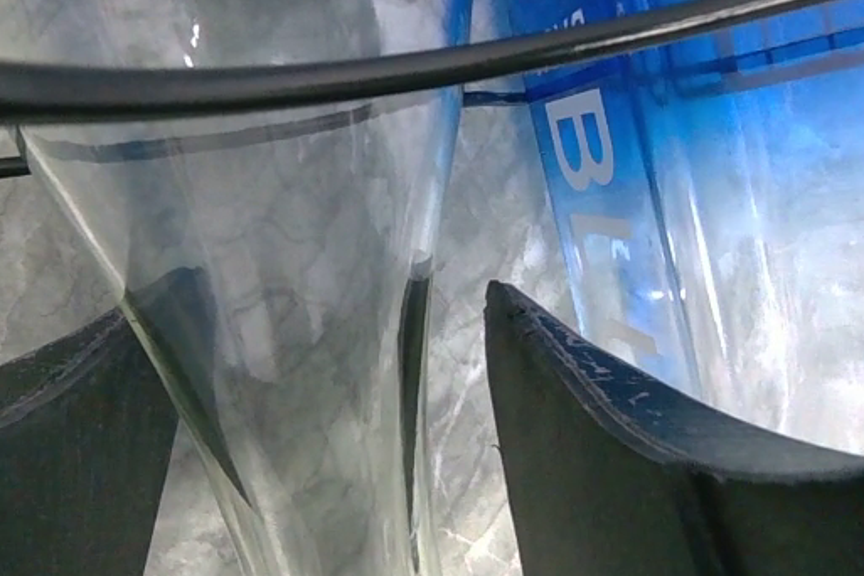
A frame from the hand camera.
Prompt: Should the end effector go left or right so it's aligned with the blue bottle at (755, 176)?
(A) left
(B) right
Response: B

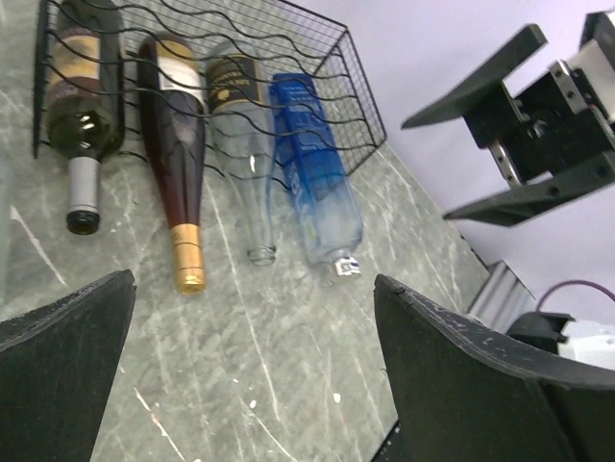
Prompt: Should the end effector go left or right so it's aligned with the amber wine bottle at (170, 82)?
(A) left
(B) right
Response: A

